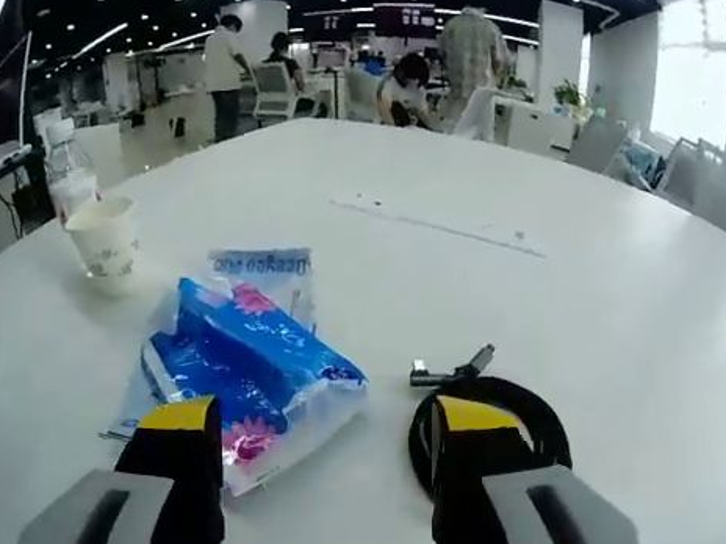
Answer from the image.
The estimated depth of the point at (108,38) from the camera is 3349 mm.
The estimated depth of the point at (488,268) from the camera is 333 mm.
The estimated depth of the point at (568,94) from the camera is 2397 mm.
